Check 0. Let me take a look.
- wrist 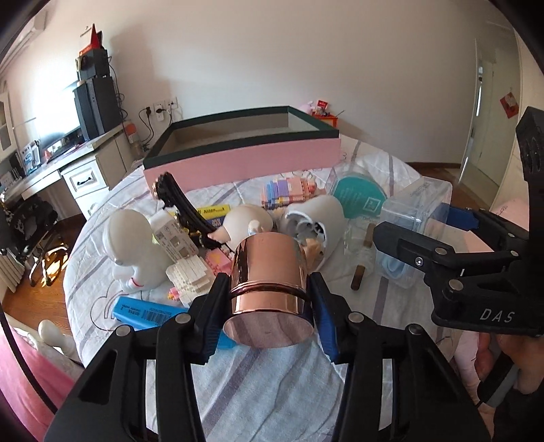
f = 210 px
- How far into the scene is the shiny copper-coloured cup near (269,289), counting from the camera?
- 9.0 cm
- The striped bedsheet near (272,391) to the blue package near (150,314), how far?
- 9.6 cm
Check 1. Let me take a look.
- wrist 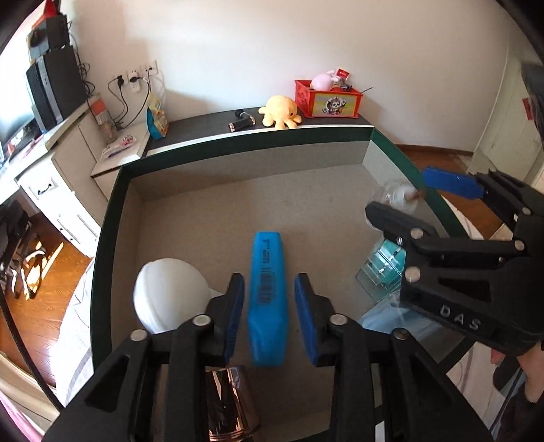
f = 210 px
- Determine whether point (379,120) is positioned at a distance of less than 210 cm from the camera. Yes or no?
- yes
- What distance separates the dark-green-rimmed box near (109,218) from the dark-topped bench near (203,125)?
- 97.6 cm
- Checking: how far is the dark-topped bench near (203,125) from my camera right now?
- 96.0 cm
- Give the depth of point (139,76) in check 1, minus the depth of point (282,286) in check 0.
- 65.6 cm
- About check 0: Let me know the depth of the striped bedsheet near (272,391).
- 9.3 cm
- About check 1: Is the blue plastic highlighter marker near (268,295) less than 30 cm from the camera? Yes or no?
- yes
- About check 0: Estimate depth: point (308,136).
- 26.9 cm
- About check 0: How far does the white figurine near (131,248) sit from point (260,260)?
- 10.0 cm
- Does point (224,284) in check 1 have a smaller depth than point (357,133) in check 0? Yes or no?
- yes
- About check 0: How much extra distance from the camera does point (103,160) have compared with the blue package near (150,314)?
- 71.4 cm
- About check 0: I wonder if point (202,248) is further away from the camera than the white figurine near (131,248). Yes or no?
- yes
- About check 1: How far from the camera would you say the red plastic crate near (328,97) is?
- 94.1 cm
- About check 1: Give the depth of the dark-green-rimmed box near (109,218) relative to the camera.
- 13.8 cm
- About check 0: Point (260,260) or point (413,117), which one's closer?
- point (260,260)
